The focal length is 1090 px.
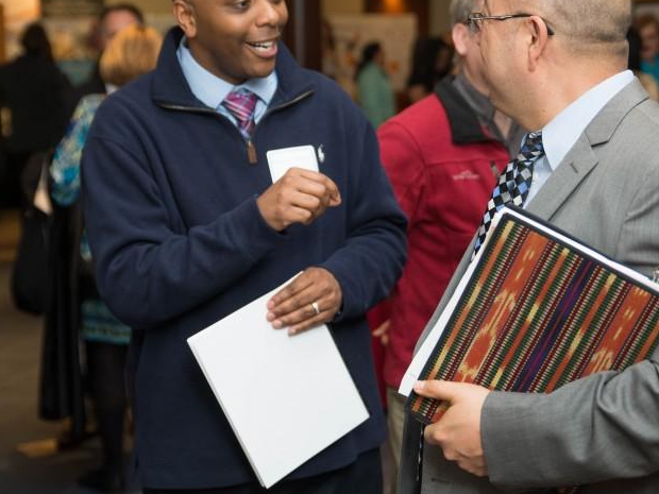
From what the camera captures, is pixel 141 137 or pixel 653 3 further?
pixel 653 3

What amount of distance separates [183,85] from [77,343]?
81.6 inches

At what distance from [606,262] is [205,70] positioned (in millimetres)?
975

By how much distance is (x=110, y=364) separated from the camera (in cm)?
387

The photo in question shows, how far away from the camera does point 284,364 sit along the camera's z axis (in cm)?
188

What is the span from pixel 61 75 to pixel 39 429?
4833 millimetres

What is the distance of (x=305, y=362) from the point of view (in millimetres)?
1906

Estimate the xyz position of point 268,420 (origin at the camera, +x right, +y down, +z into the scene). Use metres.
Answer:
(-0.10, 0.29, 1.86)

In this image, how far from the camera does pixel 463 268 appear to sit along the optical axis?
5.06 feet

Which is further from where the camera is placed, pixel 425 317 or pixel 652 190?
pixel 425 317

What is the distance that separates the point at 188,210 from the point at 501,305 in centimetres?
74

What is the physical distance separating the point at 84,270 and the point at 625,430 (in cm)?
270

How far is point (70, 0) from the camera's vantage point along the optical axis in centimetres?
1155

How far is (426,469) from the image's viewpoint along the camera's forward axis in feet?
4.99

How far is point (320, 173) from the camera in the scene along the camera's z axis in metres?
1.86

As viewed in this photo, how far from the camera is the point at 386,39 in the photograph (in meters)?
12.1

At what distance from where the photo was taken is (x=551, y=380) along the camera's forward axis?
54.5 inches

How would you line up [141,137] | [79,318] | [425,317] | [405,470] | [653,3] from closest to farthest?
[405,470], [141,137], [425,317], [79,318], [653,3]

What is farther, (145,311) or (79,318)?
(79,318)

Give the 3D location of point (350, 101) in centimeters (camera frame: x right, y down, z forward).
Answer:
(4, -29, 215)

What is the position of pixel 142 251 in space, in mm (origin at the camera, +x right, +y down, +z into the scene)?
(-317, 7, 1858)

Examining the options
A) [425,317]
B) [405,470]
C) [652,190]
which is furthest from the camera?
[425,317]

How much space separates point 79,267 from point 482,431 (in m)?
2.57
